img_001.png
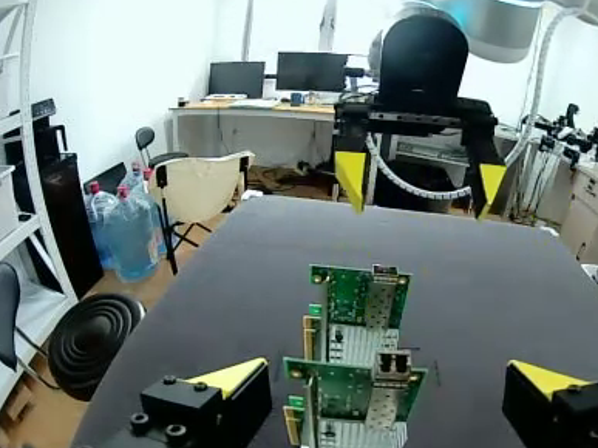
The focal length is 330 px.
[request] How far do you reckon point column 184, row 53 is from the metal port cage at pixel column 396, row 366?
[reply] 124.5 in
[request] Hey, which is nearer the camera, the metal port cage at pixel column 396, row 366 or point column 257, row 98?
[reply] the metal port cage at pixel column 396, row 366
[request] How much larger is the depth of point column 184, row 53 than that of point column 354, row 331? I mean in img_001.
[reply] 93.0 in
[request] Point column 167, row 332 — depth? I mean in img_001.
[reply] 13.6 in
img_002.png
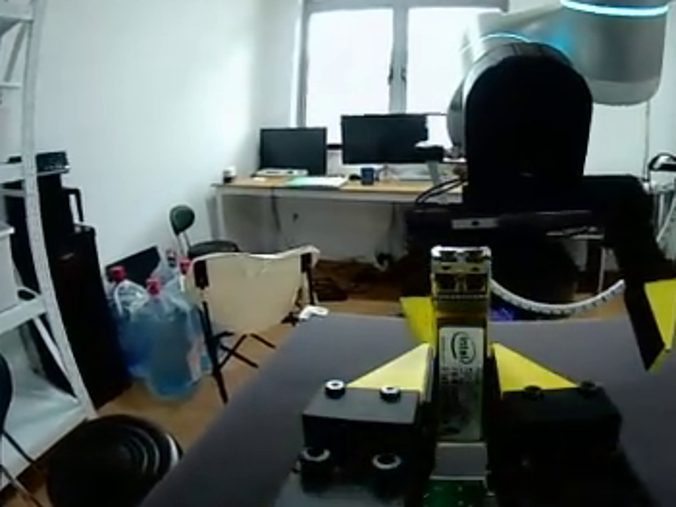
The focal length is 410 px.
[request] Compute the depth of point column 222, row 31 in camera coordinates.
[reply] 102.8 in
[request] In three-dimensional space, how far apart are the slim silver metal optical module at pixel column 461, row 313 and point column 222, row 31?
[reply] 122.8 in
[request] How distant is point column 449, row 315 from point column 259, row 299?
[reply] 53.2 in
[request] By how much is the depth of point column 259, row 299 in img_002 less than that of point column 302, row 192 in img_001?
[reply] 58.0 in
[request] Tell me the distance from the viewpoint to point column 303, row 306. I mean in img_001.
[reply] 15.4 in
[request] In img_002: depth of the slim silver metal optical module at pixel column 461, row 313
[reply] 3.9 in
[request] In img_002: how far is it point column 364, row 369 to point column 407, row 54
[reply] 114.9 in
